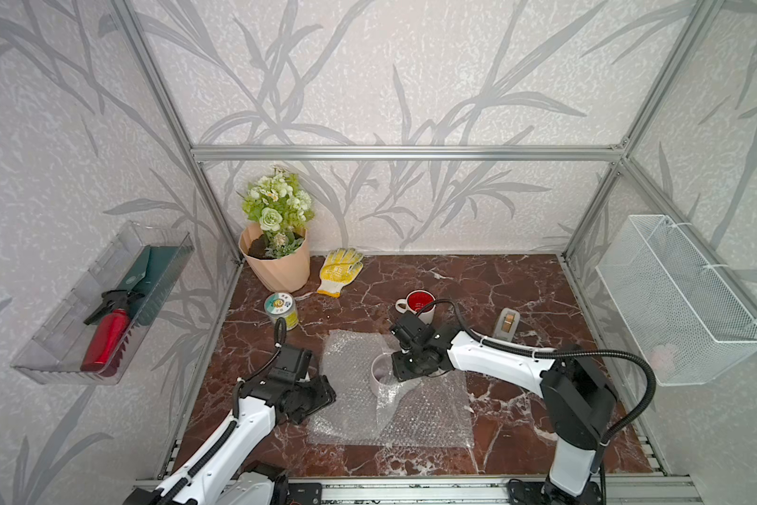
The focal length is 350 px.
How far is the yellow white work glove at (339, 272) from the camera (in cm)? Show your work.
Opposite edges: (322, 265), (356, 278)
True span ≈ 12.6 cm
Span in pixels = √((356 - 322)² + (278 - 265)²) = 36 px
Distance from the camera = focal length · true span / span in pixels = 350 · 12.6 / 36 = 122.5 cm
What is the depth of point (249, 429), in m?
0.523
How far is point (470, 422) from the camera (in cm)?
86.3
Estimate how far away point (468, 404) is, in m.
0.893
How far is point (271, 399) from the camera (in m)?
0.573
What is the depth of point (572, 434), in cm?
48.9
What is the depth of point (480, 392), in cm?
91.4
